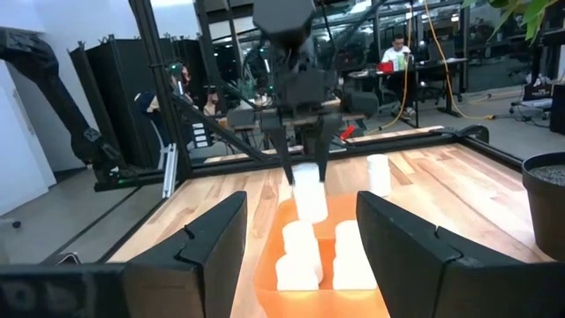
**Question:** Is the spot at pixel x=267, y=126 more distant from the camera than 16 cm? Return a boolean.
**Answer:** true

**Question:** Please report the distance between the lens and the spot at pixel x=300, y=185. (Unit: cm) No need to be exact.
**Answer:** 36 cm

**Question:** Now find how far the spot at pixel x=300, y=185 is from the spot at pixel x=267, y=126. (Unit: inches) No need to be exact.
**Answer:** 3 in

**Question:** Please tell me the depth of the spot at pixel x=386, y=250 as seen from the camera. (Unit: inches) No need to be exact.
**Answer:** 3 in

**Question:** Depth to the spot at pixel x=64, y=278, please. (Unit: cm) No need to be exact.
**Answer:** 4 cm

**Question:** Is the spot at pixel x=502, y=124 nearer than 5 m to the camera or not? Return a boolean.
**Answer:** true

